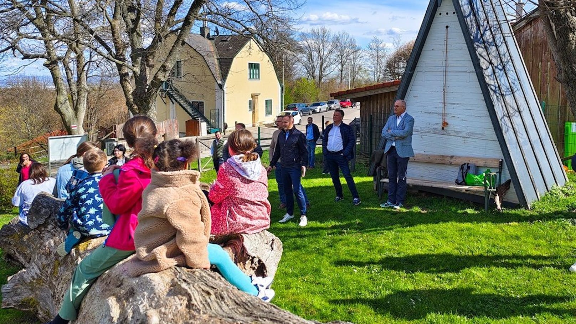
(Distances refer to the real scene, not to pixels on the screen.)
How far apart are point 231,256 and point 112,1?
13.3 meters

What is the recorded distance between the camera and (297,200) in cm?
820

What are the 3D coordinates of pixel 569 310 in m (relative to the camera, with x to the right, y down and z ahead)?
(2.74, 1.45, 4.71)

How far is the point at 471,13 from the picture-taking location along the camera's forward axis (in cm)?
894

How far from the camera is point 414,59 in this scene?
968 centimetres

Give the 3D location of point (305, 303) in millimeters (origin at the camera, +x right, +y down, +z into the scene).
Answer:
(190, 1528, 5219)

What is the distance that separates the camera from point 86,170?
15.7ft

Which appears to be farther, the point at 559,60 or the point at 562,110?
the point at 562,110

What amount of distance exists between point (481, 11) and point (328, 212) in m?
4.75

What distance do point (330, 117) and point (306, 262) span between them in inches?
1604

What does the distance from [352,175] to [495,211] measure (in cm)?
523

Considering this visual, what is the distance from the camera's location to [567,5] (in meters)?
6.00

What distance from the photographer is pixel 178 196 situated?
126 inches

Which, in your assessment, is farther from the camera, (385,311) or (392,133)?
(392,133)

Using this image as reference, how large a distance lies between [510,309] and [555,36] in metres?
3.74

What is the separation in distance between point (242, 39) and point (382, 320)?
38159mm

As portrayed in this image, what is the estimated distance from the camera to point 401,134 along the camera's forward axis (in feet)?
27.6

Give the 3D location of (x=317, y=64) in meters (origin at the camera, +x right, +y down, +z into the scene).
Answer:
(4.62, -15.38, 76.06)

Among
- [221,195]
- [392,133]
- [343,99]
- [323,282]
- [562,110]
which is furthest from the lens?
[343,99]

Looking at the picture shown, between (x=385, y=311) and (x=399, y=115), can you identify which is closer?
(x=385, y=311)

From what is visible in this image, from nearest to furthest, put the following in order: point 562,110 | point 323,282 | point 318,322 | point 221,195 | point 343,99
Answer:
point 318,322 < point 221,195 < point 323,282 < point 562,110 < point 343,99

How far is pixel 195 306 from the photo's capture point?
9.34 feet

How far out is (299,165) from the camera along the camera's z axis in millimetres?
8125
